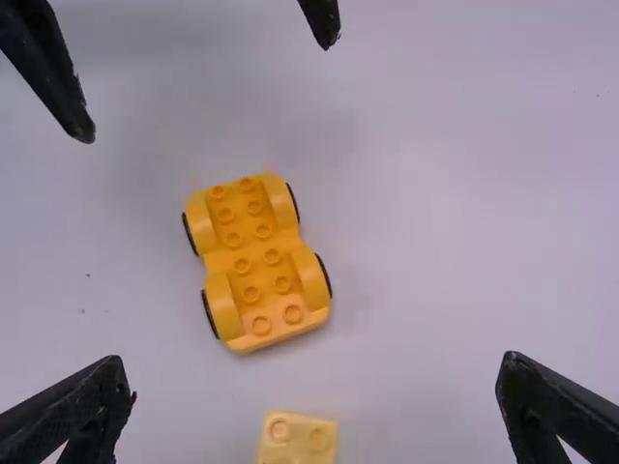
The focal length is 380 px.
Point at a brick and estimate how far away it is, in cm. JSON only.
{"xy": [298, 440], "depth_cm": 15.5}
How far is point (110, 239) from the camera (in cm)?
22.2
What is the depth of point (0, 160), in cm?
24.9
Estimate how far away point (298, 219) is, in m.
0.219
